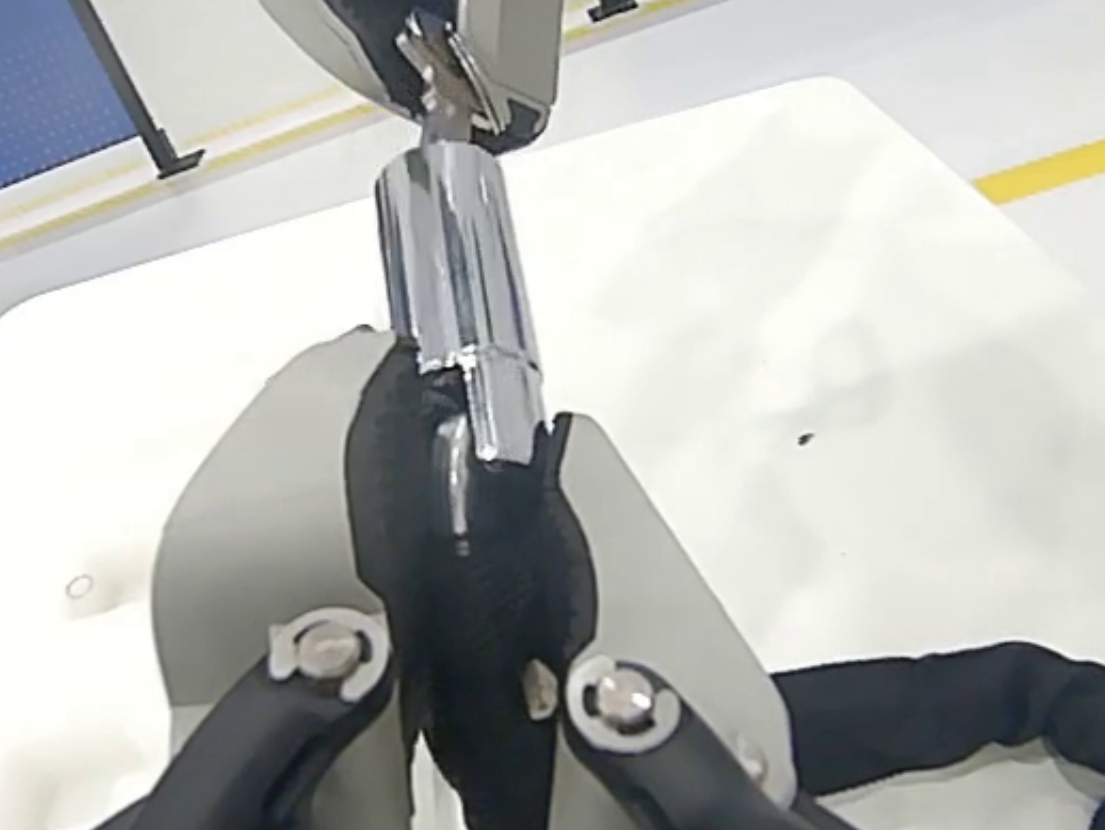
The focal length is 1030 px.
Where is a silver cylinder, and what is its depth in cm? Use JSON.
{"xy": [453, 276], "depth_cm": 13.1}
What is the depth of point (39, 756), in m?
0.309
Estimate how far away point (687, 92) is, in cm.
230.5
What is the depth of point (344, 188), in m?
2.560
